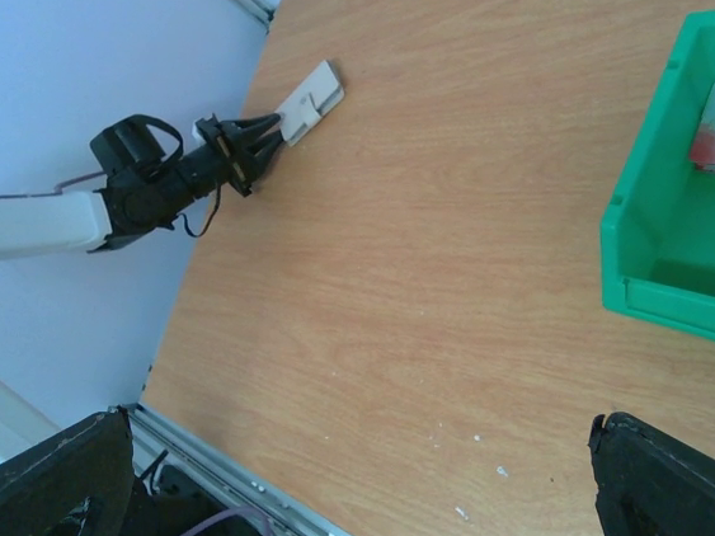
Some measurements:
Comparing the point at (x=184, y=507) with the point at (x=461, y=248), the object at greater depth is the point at (x=184, y=507).
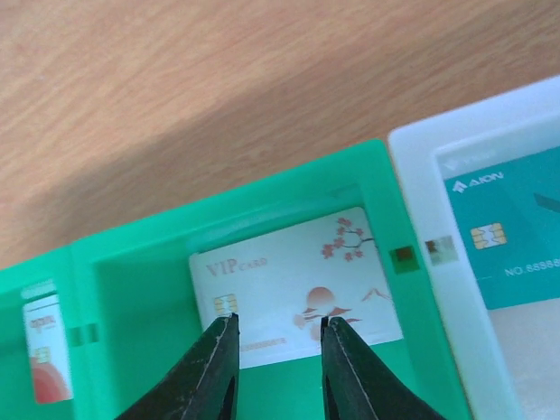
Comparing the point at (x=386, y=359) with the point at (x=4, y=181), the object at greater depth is the point at (x=4, y=181).
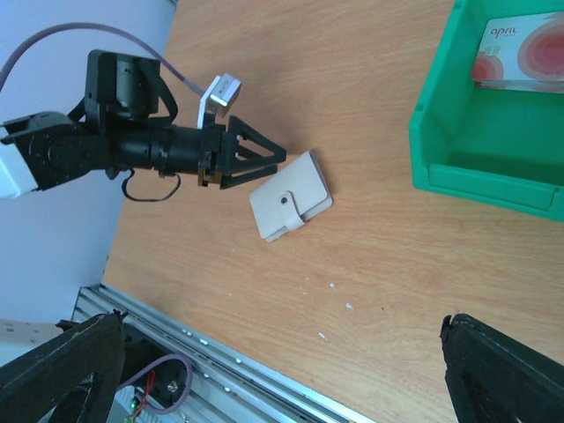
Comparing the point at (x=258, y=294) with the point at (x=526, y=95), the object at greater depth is the point at (x=258, y=294).
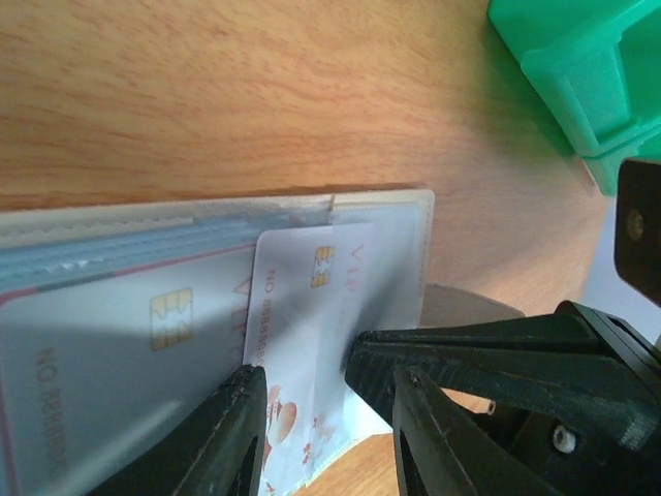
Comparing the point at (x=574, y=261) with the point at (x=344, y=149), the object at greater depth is the point at (x=574, y=261).
